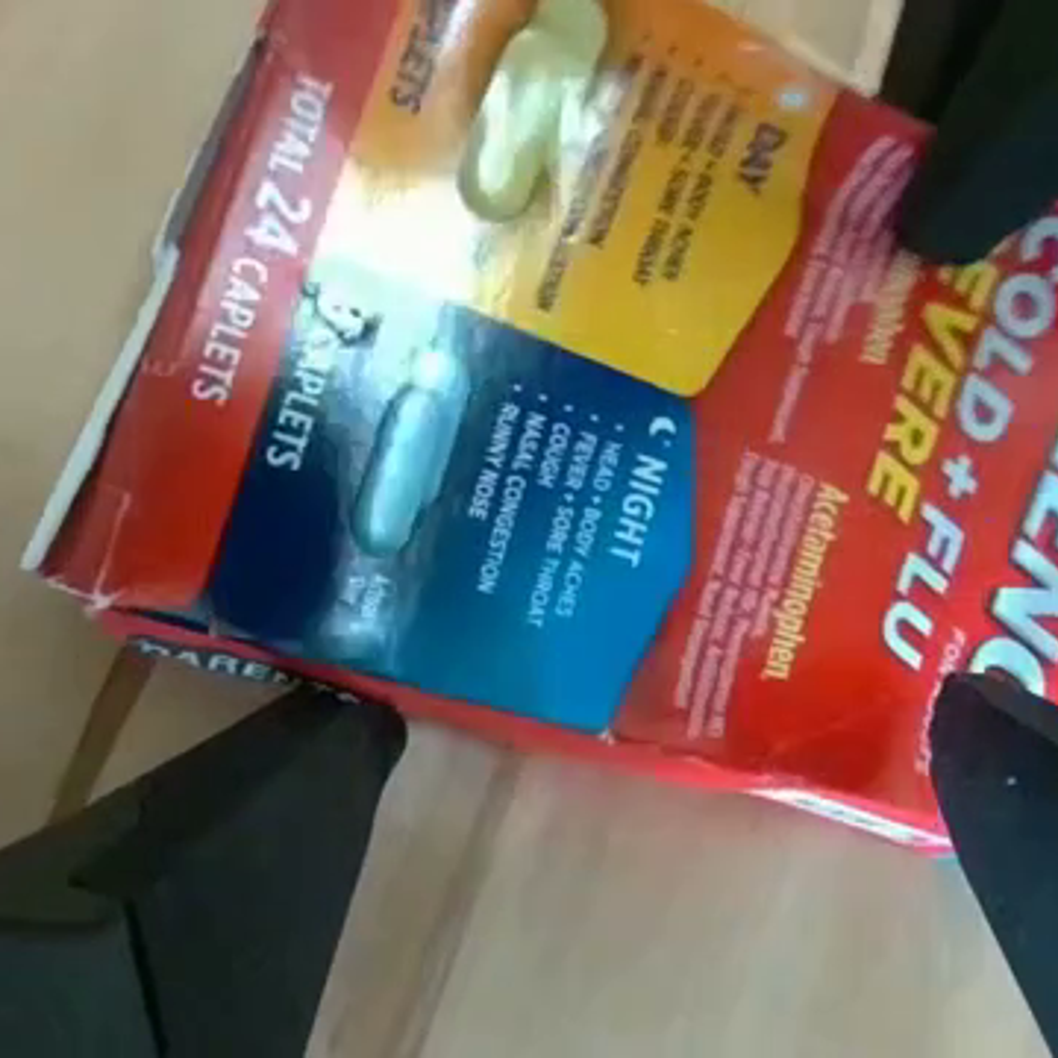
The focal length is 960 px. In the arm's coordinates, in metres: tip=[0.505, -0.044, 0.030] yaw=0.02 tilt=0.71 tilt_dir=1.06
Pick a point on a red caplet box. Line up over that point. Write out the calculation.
Red caplet box: at (621, 442)
Spot straight below the gripper: (658, 701)
Error right in the image ≈ -0.013 m
Error up in the image ≈ 0.023 m
Image right, in the arm's axes = (cos(yaw), sin(yaw)) = (cos(0.02), sin(0.02)) = (1.000, 0.020)
Image up, in the arm's axes = (-sin(yaw), cos(yaw)) = (-0.020, 1.000)
Move = error right · image right + error up · image up = -0.013 · (1.000, 0.020) + 0.023 · (-0.020, 1.000) = (-0.013, 0.023) m
New position = tip + move = (0.505, -0.044) + (-0.013, 0.023) = (0.492, -0.021) m
Length of the move = √((-0.013)² + 0.023²) = 0.026 m
Lined up to begin with (within 0.02 m)? 0.026 ≥ 0.02, so no
